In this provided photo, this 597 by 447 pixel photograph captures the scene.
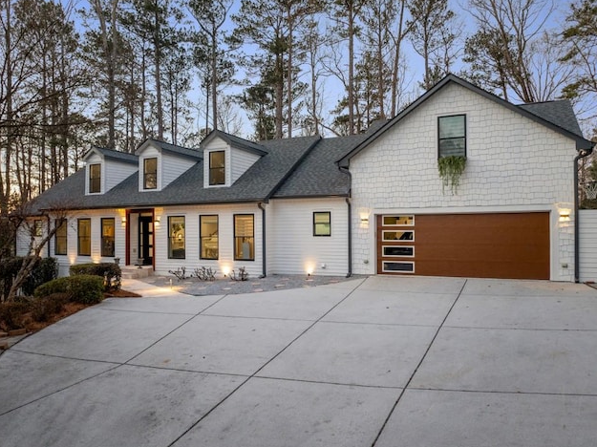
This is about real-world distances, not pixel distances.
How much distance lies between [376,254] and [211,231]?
6.03m

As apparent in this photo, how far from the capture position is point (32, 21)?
18.5ft

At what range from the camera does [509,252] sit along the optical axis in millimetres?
12178

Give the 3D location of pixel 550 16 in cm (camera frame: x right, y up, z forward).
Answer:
(1159, 950, 1988)

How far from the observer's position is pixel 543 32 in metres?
20.6

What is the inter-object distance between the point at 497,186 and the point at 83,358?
10938 mm

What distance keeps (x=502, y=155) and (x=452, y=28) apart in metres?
14.3

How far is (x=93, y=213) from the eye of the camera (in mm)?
18486

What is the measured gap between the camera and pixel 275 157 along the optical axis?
17.8m

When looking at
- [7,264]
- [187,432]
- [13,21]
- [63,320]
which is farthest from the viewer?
[7,264]

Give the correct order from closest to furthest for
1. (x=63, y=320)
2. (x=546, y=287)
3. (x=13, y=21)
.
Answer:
(x=13, y=21)
(x=63, y=320)
(x=546, y=287)

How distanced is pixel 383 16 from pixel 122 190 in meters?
16.7

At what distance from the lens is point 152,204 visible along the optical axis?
16.3 metres

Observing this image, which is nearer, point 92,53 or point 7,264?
point 7,264

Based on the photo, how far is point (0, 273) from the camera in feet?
51.9

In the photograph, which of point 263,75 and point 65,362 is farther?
point 263,75

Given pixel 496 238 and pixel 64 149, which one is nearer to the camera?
pixel 496 238

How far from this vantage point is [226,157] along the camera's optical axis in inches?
640

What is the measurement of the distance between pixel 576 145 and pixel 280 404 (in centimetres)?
1080

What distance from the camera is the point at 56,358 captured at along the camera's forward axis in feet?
22.5

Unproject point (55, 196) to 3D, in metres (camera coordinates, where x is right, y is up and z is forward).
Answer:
(-11.82, 1.33, 21.21)

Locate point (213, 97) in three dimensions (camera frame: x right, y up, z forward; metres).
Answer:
(-5.18, 7.66, 26.49)

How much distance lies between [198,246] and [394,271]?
709 centimetres
